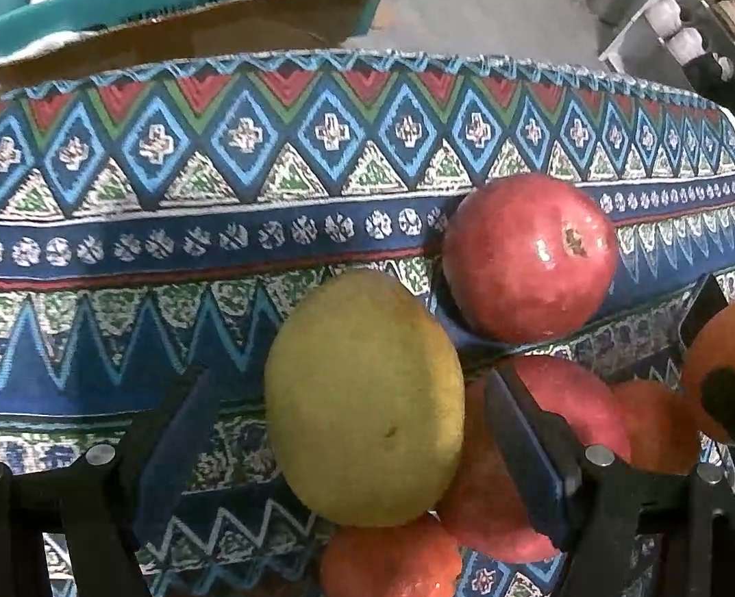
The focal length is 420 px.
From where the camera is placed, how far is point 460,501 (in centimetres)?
11.4

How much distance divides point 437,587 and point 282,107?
18.6cm

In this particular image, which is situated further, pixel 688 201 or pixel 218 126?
pixel 688 201

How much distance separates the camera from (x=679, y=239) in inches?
9.11

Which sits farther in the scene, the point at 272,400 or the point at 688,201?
the point at 688,201

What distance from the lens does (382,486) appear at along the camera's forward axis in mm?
96

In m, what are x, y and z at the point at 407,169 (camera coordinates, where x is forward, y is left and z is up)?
(0.176, -0.018, 0.056)

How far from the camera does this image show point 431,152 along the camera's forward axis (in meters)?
0.179

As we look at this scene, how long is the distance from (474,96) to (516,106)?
26 millimetres

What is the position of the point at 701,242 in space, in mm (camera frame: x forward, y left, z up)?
(236, -248, 33)

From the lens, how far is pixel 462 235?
0.147m

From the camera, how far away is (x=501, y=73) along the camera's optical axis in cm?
18.9

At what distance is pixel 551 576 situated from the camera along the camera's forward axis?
0.160 meters

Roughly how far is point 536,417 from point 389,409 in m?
0.035

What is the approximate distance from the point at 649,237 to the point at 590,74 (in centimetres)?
11.2

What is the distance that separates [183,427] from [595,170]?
23.7 cm

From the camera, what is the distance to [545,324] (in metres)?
0.138

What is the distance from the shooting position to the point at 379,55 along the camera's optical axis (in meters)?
0.173

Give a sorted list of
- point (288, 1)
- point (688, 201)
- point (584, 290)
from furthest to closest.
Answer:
point (288, 1)
point (688, 201)
point (584, 290)

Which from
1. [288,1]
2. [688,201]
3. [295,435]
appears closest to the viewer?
[295,435]

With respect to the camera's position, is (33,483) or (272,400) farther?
(272,400)

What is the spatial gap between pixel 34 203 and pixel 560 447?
0.188 metres

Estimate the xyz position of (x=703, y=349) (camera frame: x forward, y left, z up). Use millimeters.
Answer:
(122, -128, -23)
